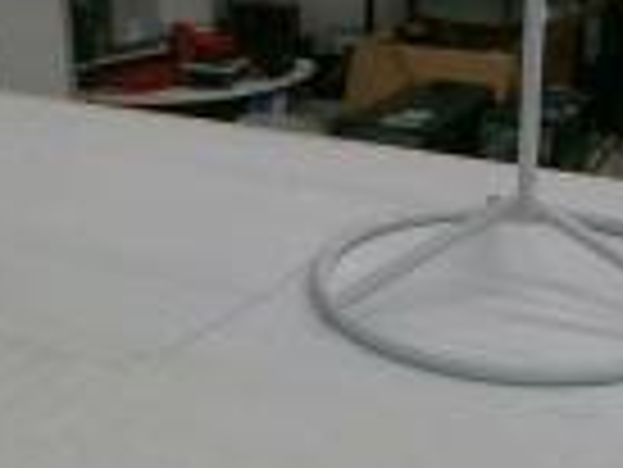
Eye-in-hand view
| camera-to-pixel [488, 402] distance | 26.2 cm |
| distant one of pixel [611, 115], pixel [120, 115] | pixel [611, 115] |
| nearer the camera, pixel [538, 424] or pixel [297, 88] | pixel [538, 424] |
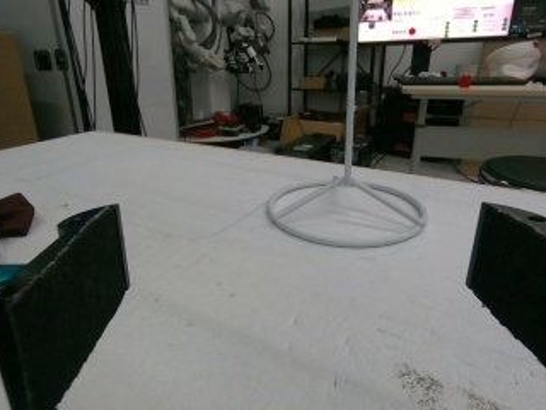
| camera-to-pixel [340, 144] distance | 186.5 cm |
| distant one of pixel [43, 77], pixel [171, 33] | pixel [171, 33] |
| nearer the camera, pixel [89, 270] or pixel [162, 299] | pixel [89, 270] |
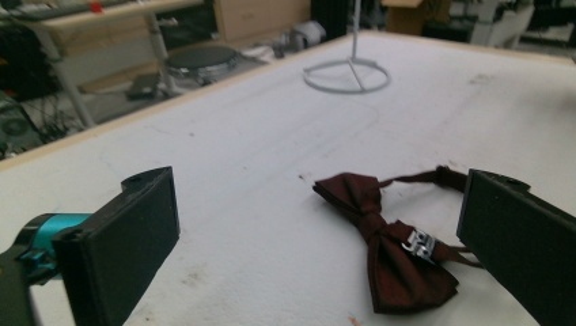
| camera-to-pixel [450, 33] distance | 201.9 cm |
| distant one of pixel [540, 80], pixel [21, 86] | pixel [21, 86] |
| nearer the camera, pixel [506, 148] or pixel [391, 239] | pixel [391, 239] |
